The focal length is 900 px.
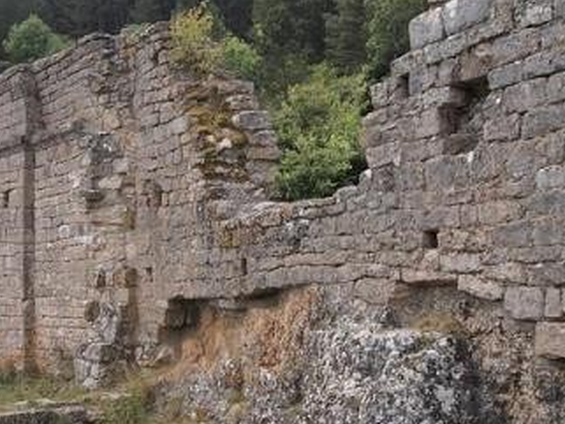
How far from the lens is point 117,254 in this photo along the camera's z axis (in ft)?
38.7

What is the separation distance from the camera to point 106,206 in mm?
11973

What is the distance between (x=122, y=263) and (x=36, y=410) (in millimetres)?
2624

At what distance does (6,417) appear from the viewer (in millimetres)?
9537

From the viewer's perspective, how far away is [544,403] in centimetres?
575

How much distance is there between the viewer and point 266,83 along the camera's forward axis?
43.4 metres

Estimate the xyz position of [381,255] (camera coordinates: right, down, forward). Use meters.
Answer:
(0.80, 0.36, 7.50)

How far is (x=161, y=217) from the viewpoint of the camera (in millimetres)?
11138

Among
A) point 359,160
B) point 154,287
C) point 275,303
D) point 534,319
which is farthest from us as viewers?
point 359,160

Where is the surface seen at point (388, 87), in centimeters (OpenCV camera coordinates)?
(86, -103, 759)

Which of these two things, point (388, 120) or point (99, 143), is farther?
point (99, 143)

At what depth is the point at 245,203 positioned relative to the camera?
10.1 m

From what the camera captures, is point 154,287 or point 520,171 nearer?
point 520,171

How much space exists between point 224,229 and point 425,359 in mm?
3919

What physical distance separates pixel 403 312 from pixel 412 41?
2.15 m

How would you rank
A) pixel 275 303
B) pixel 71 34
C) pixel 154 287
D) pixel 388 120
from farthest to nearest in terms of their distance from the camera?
pixel 71 34 → pixel 154 287 → pixel 275 303 → pixel 388 120

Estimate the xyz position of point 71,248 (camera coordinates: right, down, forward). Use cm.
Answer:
(-302, 53, 1266)

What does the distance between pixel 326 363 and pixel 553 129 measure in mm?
2804

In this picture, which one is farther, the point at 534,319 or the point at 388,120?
the point at 388,120

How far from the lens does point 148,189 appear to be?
11486mm

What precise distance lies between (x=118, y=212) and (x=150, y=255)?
0.92 metres

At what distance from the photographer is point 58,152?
1318cm

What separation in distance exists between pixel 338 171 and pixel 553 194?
23248mm
